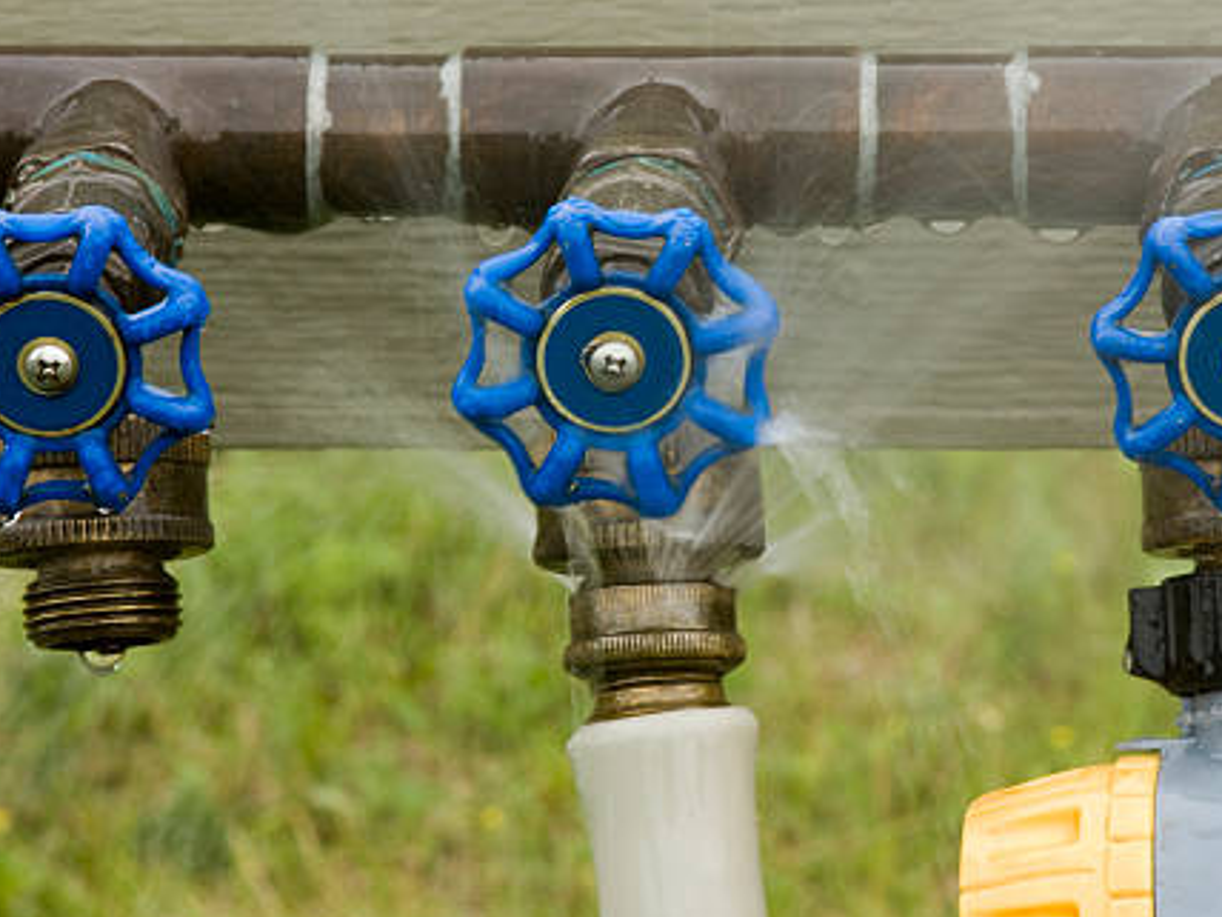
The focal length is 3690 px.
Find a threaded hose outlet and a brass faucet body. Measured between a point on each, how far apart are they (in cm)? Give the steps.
Threaded hose outlet: pixel (101, 604), depth ≈ 64.3 cm
Brass faucet body: pixel (720, 524), depth ≈ 64.2 cm
Gap in the image plane ≈ 10.9 cm
Depth gap = 64.3 - 64.2 = 0.1 cm
Total distance = √(gap in the image plane² + depth gap²) = √(10.9² + 0.1²) = 10.9 cm
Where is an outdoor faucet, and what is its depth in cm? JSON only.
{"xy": [75, 378], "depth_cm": 60.0}
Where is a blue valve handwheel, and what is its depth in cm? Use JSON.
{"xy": [49, 358], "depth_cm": 59.8}
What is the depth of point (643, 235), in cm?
59.7
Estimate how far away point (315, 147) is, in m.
0.69
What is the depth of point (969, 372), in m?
0.81
